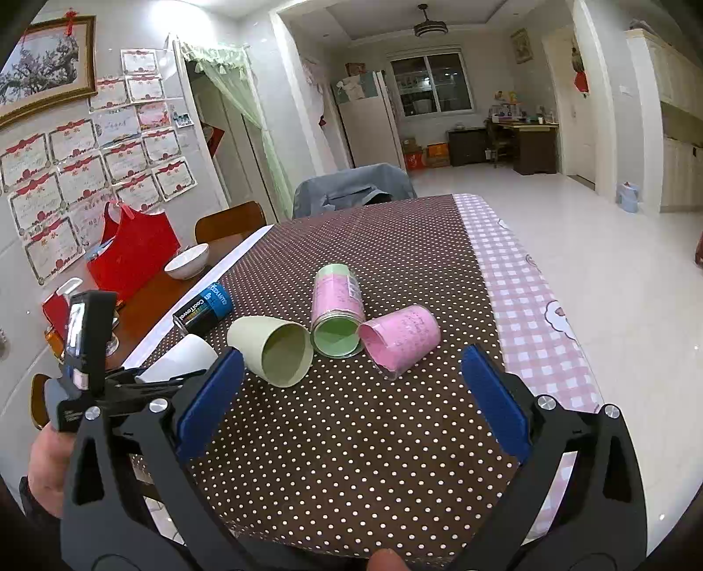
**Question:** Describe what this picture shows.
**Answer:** An open gripper with blue pads faces a table with a brown polka-dot cloth and several cups and cans, in a home with certificates on the wall and a fridge in the back.

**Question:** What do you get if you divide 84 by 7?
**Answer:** 84 divided by 7 is 12.

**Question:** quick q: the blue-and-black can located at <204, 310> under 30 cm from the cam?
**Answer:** no

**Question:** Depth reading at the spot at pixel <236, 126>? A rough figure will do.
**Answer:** 201 cm

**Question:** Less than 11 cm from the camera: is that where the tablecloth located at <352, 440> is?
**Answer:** no

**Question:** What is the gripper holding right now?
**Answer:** Nothing

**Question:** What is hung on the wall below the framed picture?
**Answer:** Rows of paper certificates

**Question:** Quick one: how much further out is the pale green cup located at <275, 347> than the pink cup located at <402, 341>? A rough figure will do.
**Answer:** 7 cm

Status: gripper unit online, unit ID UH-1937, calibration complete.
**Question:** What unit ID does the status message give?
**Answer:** The unit ID is UH-1937.

